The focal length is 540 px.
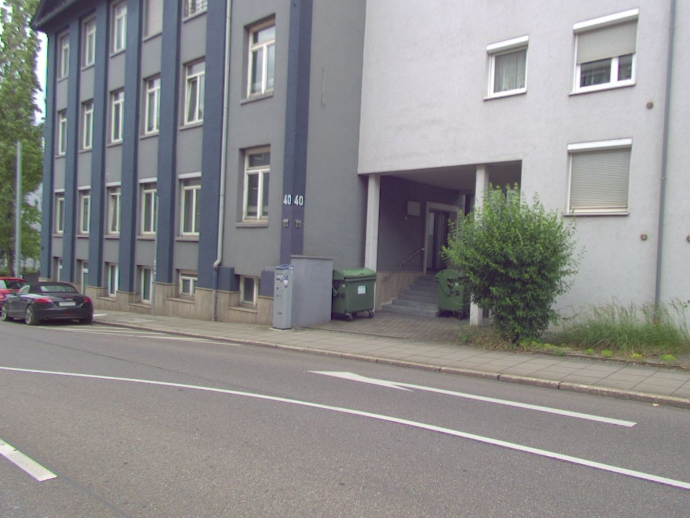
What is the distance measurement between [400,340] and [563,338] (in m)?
3.47

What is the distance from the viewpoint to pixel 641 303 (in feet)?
36.7

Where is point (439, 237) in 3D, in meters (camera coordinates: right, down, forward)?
(3.62, -0.81, 20.71)

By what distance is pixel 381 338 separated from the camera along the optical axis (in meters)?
12.7

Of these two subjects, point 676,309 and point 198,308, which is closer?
point 676,309

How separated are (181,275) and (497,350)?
12651mm

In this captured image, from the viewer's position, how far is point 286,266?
14.7 metres

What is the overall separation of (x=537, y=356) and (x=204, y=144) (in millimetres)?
12746

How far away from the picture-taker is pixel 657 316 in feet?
31.5

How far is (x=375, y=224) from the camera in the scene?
55.5 ft

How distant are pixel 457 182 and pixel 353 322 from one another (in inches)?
257

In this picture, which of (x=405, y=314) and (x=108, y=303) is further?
(x=108, y=303)

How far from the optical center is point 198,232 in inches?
717

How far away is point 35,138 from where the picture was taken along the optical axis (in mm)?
38266

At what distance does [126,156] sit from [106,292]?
5.87 metres

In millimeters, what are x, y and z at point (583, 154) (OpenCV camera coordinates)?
(5499, -2340, 12261)

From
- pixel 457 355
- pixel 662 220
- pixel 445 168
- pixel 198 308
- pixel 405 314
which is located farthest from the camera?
pixel 198 308

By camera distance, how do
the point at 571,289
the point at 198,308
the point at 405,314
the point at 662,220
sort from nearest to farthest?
the point at 662,220 < the point at 571,289 < the point at 405,314 < the point at 198,308

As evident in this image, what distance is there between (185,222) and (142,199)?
9.79 feet

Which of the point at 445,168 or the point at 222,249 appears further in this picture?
the point at 222,249

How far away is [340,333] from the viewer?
13.6 meters

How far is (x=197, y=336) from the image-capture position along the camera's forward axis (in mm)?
14348

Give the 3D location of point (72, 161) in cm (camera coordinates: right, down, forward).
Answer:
(-1266, -442, 2605)
